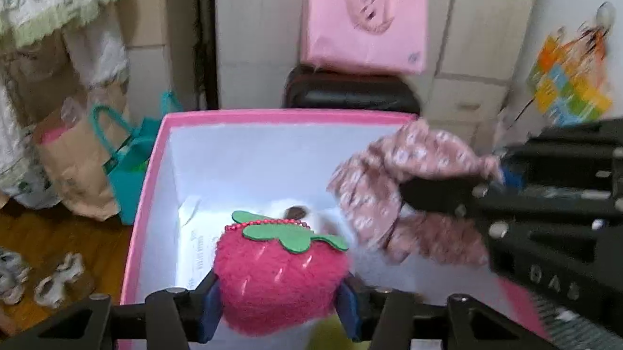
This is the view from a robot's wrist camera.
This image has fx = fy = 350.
If the fuzzy pink strawberry plush were slid to the pink floral scrunchie, which way would it move in the image, down or up?
Up
Would the fuzzy pink strawberry plush turn out too wide for fingers spreading to 10 cm?
No
